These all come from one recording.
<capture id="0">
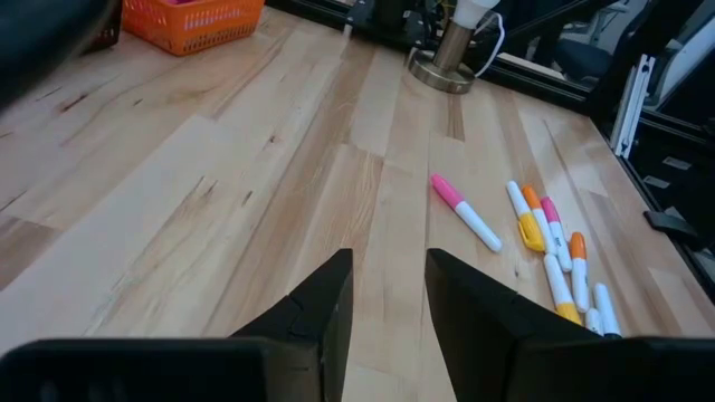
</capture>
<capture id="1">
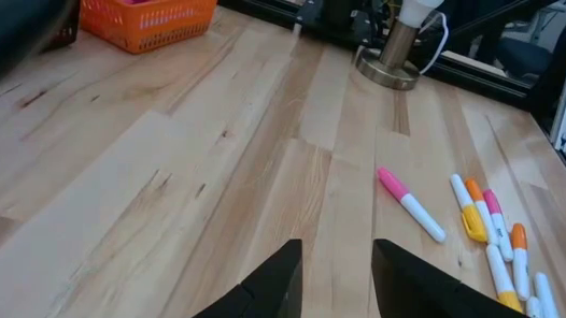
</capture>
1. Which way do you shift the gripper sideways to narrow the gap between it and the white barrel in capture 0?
right
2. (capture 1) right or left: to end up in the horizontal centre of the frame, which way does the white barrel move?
left
